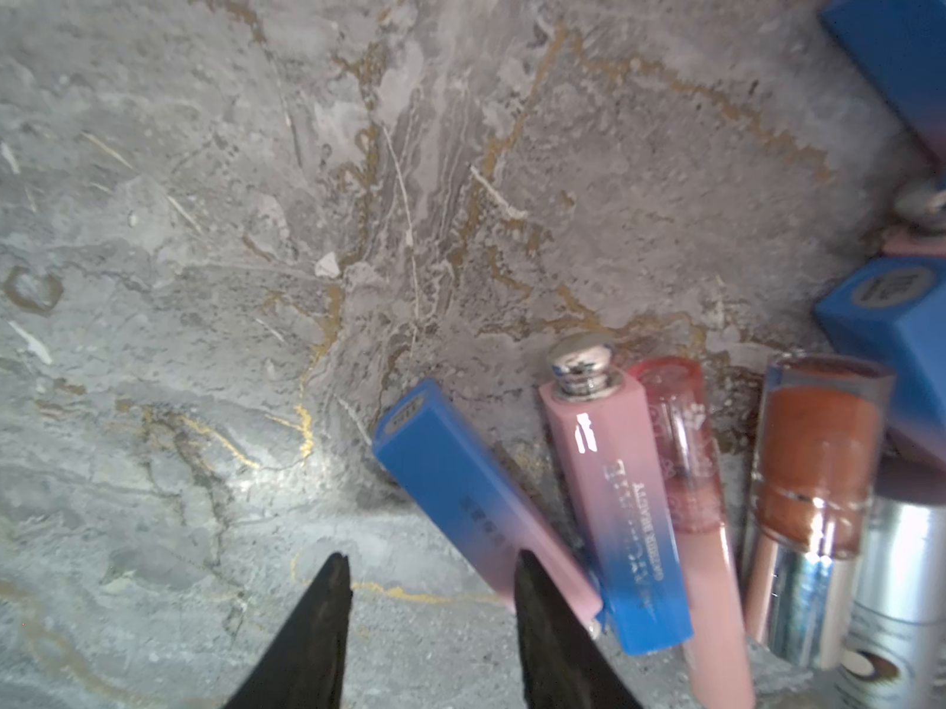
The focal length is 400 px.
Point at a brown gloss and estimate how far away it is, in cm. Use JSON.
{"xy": [818, 454], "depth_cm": 9.7}
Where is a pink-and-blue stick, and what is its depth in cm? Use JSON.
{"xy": [613, 502], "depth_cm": 9.8}
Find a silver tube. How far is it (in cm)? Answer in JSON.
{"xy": [898, 582], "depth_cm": 10.6}
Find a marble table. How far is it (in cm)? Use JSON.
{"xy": [167, 246], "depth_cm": 10.0}
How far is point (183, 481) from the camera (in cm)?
11.6
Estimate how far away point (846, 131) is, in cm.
9.6
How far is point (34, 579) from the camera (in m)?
0.12
